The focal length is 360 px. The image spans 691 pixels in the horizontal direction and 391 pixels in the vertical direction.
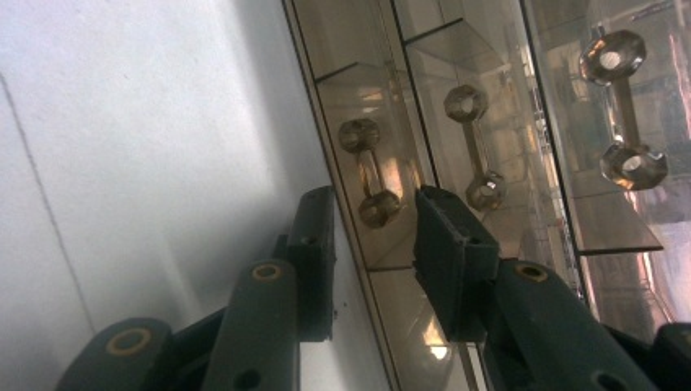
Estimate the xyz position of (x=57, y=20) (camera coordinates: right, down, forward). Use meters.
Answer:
(-0.053, -0.032, 0.065)

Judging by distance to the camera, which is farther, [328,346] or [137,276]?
[328,346]

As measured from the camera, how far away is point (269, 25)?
11.5 cm

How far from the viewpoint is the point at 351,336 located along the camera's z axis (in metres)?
0.12

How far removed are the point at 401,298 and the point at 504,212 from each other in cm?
4.5

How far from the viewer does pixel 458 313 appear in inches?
2.85

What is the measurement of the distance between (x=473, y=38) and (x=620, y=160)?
0.04m

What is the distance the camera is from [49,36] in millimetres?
64

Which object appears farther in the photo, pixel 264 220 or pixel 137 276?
pixel 264 220

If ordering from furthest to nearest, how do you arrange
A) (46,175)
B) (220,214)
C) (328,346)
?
(328,346)
(220,214)
(46,175)

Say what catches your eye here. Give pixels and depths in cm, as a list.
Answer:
- lowest drawer handle (369, 173): 10.0 cm

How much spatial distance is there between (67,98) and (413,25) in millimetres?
77

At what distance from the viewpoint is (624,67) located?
68 millimetres

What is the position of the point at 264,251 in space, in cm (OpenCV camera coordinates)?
(-2.2, 1.5, 9.5)

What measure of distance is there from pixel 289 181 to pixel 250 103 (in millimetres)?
26

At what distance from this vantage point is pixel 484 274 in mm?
70

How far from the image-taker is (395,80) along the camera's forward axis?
9.3cm

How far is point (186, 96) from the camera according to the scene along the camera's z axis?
8.5 cm
